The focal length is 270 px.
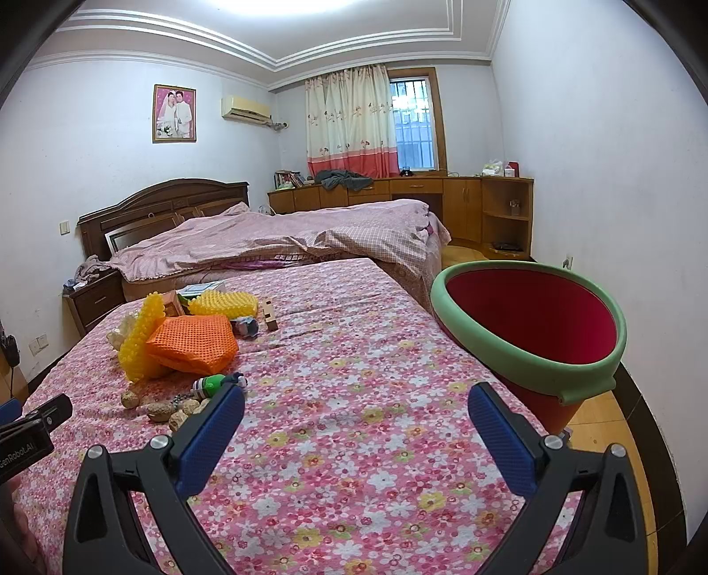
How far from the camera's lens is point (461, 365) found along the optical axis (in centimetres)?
19.6

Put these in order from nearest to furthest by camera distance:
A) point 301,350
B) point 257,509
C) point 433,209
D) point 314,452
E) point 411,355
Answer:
point 257,509, point 314,452, point 411,355, point 301,350, point 433,209

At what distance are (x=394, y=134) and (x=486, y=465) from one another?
3.626 m

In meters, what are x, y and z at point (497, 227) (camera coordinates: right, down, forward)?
(1.424, -0.798, 2.378)

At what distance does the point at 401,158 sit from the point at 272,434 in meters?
3.703

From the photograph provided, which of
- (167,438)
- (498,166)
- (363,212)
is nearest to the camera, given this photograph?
(167,438)

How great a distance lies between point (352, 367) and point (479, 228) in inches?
113.18

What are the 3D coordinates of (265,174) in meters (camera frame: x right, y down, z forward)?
(-1.230, -1.828, 3.317)

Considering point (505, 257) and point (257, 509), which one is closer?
point (257, 509)

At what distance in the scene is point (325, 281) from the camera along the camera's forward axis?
0.413m

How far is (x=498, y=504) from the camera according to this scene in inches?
3.58

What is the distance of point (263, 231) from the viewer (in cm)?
153.4

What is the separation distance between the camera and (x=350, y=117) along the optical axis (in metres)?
2.937

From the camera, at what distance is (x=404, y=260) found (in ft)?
2.608

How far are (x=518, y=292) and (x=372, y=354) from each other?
10.89 inches

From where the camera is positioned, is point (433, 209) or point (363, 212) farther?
point (433, 209)

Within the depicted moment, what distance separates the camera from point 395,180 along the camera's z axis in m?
2.907

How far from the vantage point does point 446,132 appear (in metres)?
2.744

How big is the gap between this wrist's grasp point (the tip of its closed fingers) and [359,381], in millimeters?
70

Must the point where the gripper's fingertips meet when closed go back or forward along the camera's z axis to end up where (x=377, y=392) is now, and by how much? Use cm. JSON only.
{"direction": "forward", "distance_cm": 5.5}

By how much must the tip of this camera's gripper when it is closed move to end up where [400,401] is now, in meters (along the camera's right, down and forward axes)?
(0.029, 0.025, 0.041)

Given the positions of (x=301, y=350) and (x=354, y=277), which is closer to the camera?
(x=301, y=350)

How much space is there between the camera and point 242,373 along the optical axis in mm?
195

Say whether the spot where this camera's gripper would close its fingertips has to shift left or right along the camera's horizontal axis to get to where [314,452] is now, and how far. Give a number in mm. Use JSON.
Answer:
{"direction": "left", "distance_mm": 24}

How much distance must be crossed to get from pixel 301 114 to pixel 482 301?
4021 mm

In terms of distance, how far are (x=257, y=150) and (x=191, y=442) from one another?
391.1 cm

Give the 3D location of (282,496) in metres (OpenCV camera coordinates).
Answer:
(-0.037, 0.098, 0.112)
